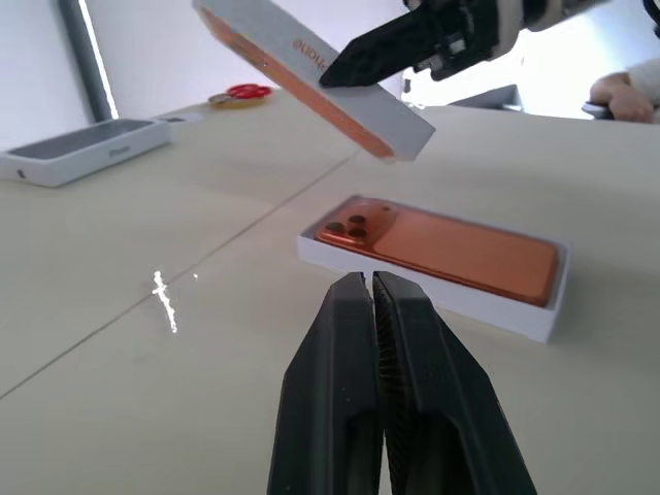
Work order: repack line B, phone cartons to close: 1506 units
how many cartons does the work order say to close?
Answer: The work order says to close 1506 units.
How far from the camera would you say pixel (535, 297) is in millimetres? Format: JSON
Answer: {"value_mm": 231}
depth check: pixel (111, 157) vs pixel (367, 37), which is farther
Format: JSON
Answer: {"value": "pixel (111, 157)"}
The lid at (308, 73) or pixel (55, 393), farther from camera? Format: JSON
Answer: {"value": "lid at (308, 73)"}
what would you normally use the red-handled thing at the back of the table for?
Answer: Cutting paper or packaging
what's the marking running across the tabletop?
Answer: There's a thin, dark straight line running diagonally across it.
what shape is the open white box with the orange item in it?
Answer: Rectangular, shallow tray
